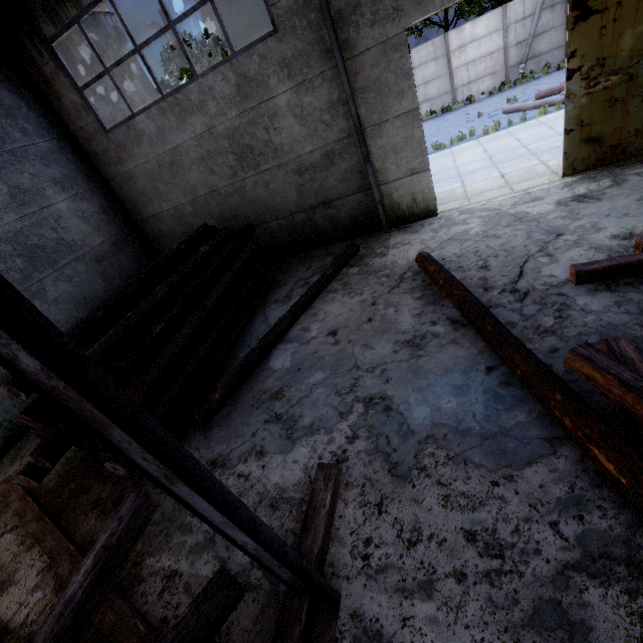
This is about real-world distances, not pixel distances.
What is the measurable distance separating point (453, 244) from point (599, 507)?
5330 mm

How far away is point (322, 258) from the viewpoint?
8953 millimetres

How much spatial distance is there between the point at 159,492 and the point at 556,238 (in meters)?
7.68

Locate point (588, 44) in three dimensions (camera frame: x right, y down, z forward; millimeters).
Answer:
(4975, -5162, 5996)

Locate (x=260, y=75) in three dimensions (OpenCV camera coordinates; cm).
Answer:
(-137, -555, 726)

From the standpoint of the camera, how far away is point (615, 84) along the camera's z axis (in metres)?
6.25

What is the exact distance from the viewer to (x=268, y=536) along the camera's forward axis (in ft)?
6.84

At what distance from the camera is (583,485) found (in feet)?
9.32

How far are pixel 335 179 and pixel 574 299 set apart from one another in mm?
6002

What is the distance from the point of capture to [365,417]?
4.27 m

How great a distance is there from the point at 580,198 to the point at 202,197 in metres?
9.30

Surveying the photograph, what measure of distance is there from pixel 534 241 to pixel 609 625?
5501mm

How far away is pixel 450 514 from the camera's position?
3041mm

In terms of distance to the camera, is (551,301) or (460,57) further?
(460,57)

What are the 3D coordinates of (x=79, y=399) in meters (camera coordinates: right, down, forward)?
(-0.97, 0.31, 1.29)

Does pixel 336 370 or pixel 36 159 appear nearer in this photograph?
pixel 336 370

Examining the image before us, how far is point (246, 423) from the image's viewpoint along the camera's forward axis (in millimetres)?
4996

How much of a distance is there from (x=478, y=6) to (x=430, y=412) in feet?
92.1

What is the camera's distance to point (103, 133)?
891 centimetres

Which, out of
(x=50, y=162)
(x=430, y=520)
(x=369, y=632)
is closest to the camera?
(x=369, y=632)

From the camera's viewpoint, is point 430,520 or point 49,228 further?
point 49,228

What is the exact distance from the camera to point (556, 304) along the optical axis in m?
4.56

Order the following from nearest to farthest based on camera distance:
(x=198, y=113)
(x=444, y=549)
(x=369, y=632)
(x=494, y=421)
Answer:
1. (x=369, y=632)
2. (x=444, y=549)
3. (x=494, y=421)
4. (x=198, y=113)
